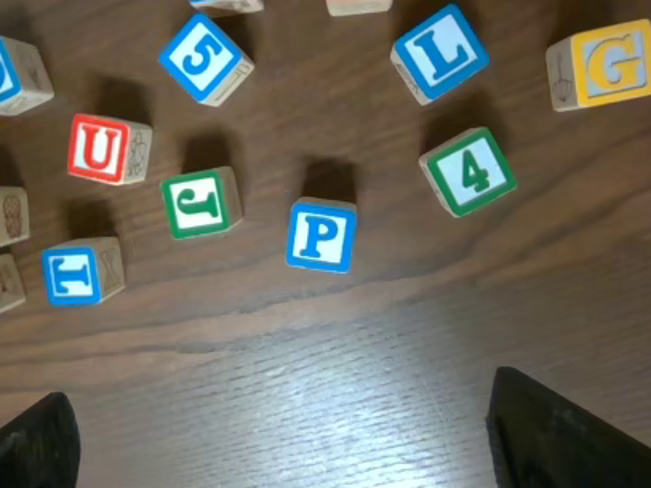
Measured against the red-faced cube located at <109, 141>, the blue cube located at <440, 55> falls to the right in the image.
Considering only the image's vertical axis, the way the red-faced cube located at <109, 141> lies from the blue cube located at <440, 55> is down.
